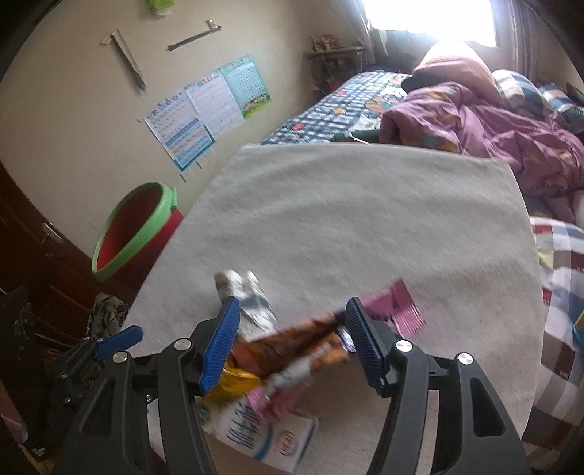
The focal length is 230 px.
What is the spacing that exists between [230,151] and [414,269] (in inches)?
78.15

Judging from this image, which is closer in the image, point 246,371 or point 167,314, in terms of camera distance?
point 246,371

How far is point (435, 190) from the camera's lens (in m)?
0.241

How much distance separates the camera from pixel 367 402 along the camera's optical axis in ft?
0.476

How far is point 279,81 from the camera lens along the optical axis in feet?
6.203

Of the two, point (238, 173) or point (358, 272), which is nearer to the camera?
point (358, 272)

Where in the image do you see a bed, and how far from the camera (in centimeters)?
[365,98], 120.3 centimeters

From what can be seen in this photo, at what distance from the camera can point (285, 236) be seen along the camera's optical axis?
273mm

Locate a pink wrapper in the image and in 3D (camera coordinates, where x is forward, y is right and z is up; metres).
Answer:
(397, 303), at (0.165, 0.085, -0.046)

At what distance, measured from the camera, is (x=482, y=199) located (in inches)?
8.28

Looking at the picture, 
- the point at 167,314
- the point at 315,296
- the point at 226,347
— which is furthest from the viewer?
the point at 167,314

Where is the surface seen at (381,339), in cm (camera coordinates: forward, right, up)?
(7.7, 3.4, -3.5)

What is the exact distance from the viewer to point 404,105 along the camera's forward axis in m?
0.664

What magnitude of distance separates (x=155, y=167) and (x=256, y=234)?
155.7cm

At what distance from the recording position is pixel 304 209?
28.9 centimetres

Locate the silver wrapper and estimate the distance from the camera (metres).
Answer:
(248, 296), 0.194 metres

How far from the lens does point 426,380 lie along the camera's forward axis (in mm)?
52

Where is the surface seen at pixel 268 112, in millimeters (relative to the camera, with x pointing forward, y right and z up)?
(1974, -244, 1355)

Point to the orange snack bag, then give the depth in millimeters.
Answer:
(299, 344), 155 millimeters

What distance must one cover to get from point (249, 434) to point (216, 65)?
6.988 feet

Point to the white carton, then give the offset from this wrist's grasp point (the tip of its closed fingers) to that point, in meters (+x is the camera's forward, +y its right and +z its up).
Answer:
(263, 430), offset (-0.007, -0.023, -0.098)

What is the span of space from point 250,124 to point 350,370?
7.157 ft
